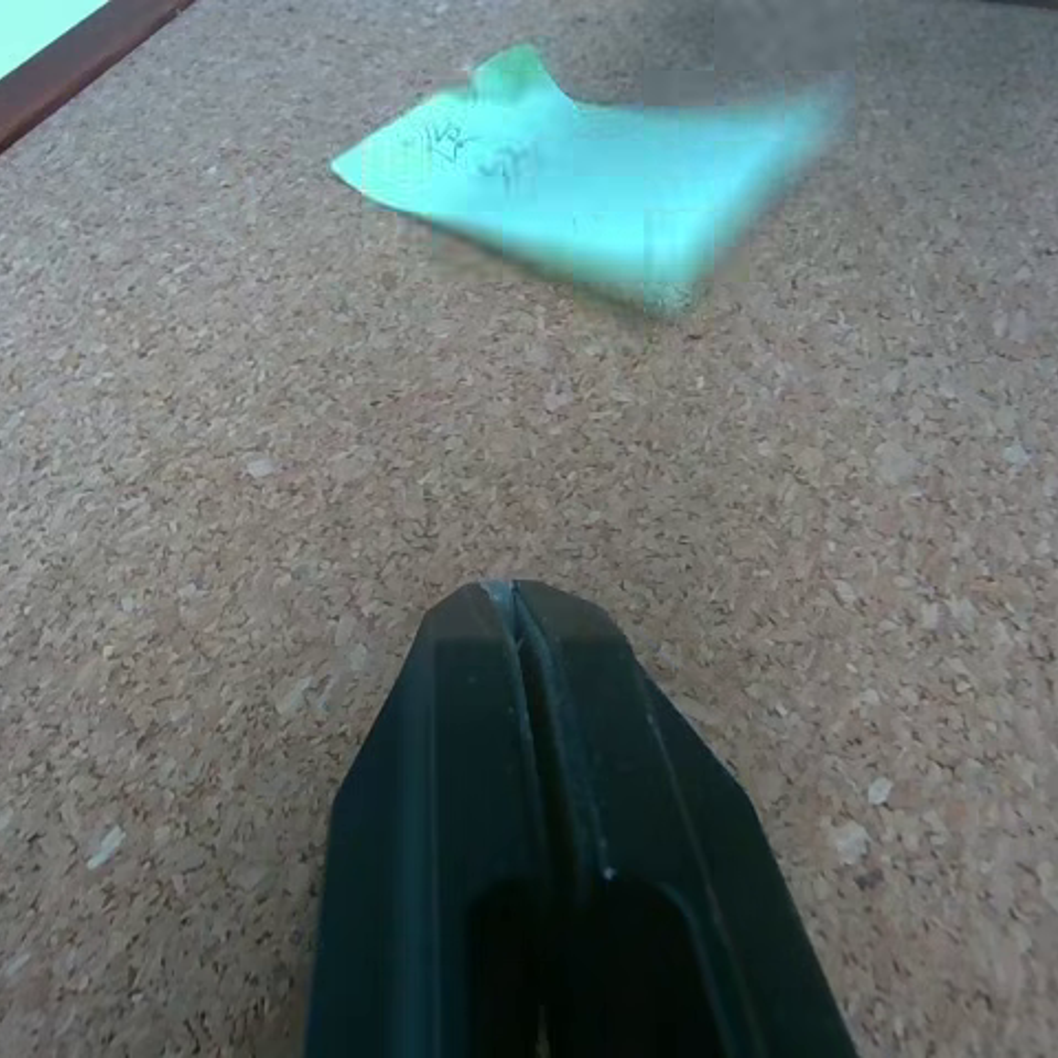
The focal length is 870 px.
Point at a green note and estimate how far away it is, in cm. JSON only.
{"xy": [585, 175], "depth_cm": 15.7}
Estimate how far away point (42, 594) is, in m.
0.111
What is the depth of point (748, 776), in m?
0.092
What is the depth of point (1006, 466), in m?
0.113
